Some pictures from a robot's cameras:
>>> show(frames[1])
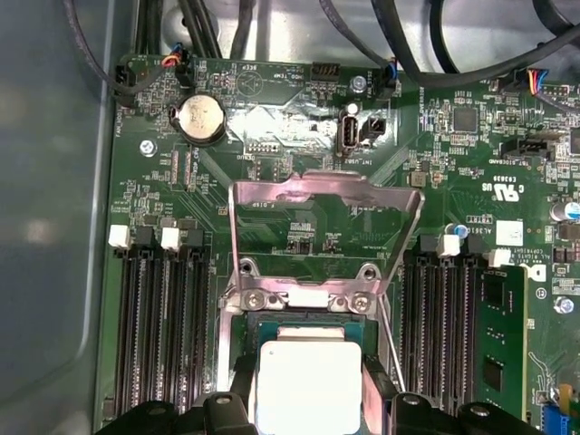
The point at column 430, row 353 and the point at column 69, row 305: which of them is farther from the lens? the point at column 430, row 353
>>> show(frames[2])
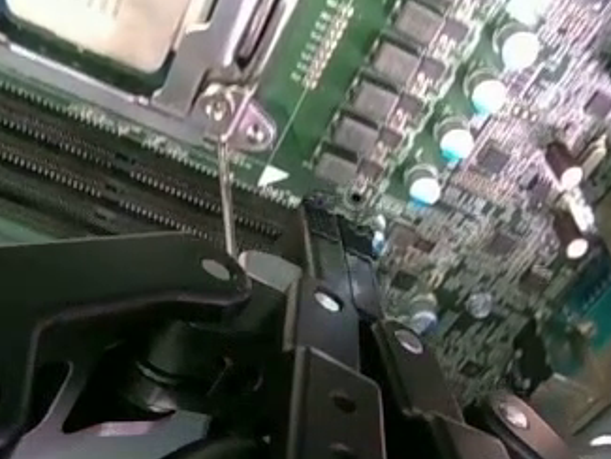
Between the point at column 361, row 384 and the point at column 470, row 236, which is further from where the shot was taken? the point at column 470, row 236
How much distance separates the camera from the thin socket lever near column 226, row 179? ~7.9 inches
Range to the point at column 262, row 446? ~3.4 inches
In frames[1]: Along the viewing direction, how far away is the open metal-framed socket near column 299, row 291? ~6.1 inches
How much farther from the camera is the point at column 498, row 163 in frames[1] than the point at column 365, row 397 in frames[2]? 2.9 inches
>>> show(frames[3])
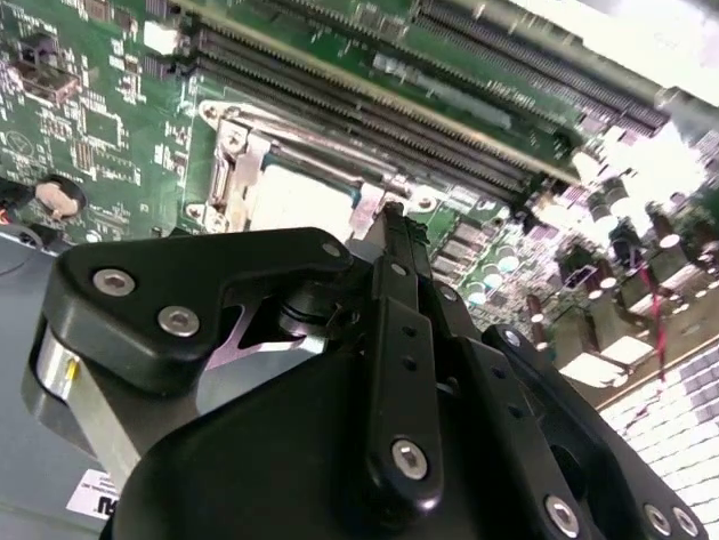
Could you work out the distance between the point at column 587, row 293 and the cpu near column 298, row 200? ~5.2 inches
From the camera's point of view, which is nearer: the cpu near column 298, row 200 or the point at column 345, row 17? the point at column 345, row 17
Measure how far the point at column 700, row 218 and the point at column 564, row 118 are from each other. ~2.9 inches
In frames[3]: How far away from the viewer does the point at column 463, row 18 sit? ~5.2 inches
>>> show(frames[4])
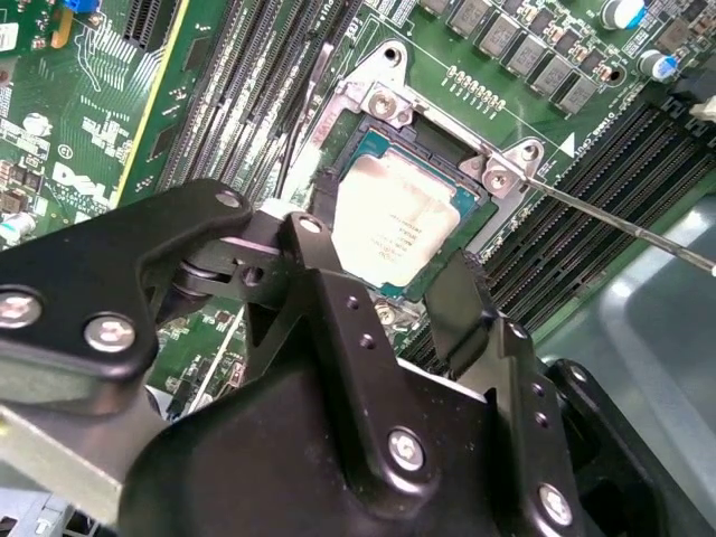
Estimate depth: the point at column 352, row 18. ~5.1 inches
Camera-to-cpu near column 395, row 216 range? ~6.1 inches
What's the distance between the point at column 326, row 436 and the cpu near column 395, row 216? ~4.0 inches
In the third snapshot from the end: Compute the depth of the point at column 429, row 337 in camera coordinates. ~9.1 inches
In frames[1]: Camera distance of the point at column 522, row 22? ~7.4 inches
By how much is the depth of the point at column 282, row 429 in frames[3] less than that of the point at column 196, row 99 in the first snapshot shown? 3.6 inches
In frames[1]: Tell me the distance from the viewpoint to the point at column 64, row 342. ~5.3 inches
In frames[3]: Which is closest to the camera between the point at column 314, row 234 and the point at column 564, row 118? the point at column 314, row 234
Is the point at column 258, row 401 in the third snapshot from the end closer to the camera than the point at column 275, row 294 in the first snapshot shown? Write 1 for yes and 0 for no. 1
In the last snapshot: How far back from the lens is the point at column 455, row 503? ~2.6 inches
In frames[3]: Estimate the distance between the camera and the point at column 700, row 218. ~6.9 inches
